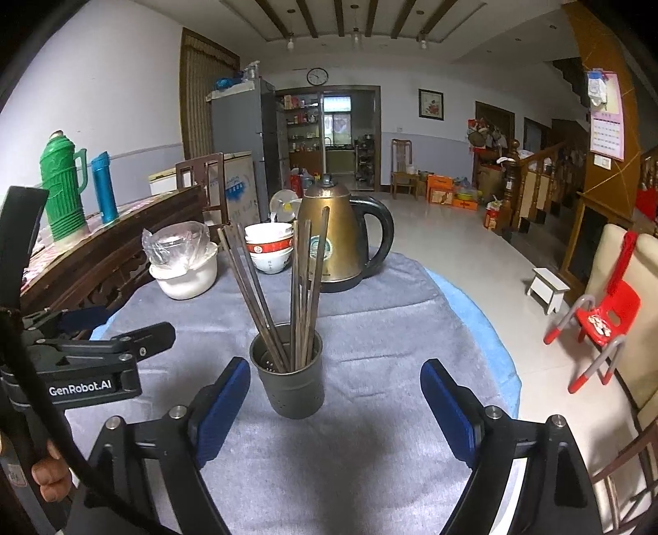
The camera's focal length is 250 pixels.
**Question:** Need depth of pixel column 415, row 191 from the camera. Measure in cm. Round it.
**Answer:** Approximately 396cm.

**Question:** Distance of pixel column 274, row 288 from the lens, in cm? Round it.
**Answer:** Roughly 56cm from the viewpoint.

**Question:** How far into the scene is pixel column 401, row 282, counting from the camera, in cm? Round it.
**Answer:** Approximately 56cm.

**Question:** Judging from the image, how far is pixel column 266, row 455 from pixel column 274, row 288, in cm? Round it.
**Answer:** Approximately 37cm.

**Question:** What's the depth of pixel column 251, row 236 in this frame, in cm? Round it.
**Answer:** About 56cm.

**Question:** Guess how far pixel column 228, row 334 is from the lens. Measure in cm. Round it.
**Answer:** Close to 43cm.

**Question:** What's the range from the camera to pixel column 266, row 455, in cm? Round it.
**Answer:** Roughly 25cm.

